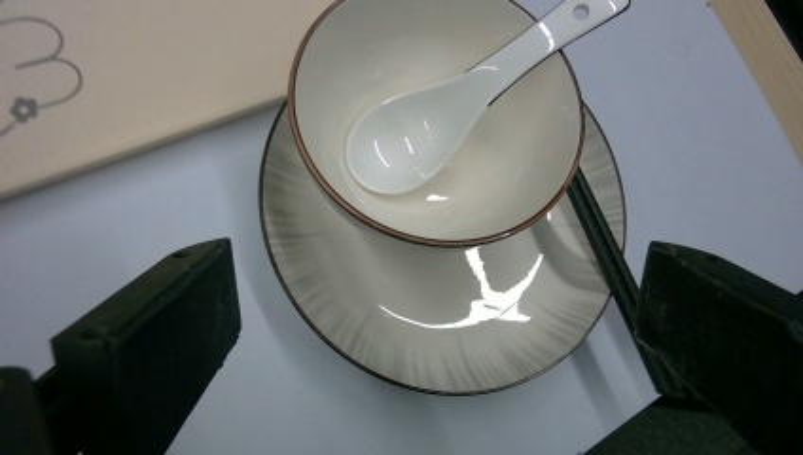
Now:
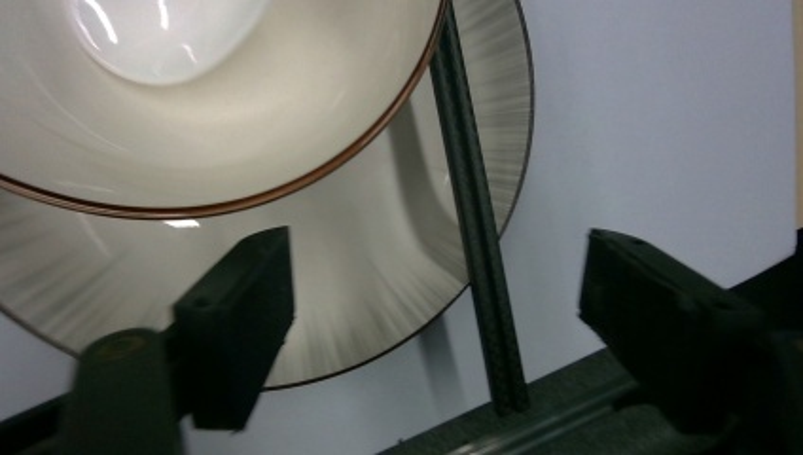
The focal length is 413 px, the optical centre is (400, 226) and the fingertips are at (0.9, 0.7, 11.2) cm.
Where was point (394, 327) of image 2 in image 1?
[567, 335]
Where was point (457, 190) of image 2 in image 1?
[587, 230]
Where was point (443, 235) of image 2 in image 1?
[578, 268]
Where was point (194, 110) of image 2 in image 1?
[415, 208]
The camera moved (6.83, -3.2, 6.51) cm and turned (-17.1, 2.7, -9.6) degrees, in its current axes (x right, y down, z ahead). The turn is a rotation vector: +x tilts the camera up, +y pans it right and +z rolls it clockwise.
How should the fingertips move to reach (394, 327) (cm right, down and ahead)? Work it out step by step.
In image 1: (567, 335)
Lens distortion: small
Without the rotation = (567, 335) rotated by (17.1, -2.7, 9.6) degrees = (529, 232)
Parallax in x = 529 − 394 = 135 px
Pixels from centre = 529 − 400 = 129 px
Depth = (focal length × move right − pixels from centre × move ahead) / parallax = (413 × 6.83 − 129 × 6.51) / 135 = (2820.79 − 839.79) / 135 = 1981 / 135 = 14.7 cm
Right of the camera = (x − centre x) × depth / focal length = (394 − 400) × 14.7 / 413 = -0.2 cm
Down from the camera = (y − centre y) × depth / focal length = (327 − 226) × 14.7 / 413 = 3.6 cm
Offset = (right, down, depth) − fingertips = (-0.2, 3.6, 14.7) − (0.9, 0.7, 11.2) = (-1.1, 2.9, 3.5) cm
Would the fingertips close on that exact spot? no
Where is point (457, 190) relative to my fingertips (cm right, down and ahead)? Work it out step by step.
In image 1: (587, 230)
Lens distortion: small
Without the rotation = (587, 230) rotated by (17.1, -2.7, 9.6) degrees = (576, 136)
Parallax in x = 576 − 457 = 119 px
Pixels from centre = 576 − 400 = 176 px
Depth = (focal length × move right − pixels from centre × move ahead) / parallax = (413 × 6.83 − 176 × 6.51) / 119 = (2820.79 − 1145.76) / 119 = 1675.03 / 119 = 14.1 cm
Right of the camera = (x − centre x) × depth / focal length = (457 − 400) × 14.1 / 413 = 1.9 cm
Down from the camera = (y − centre y) × depth / focal length = (190 − 226) × 14.1 / 413 = -1.2 cm
Offset = (right, down, depth) − fingertips = (1.9, -1.2, 14.1) − (0.9, 0.7, 11.2) = (1.0, -1.9, 2.9) cm
Would the fingertips close on that exact spot? no
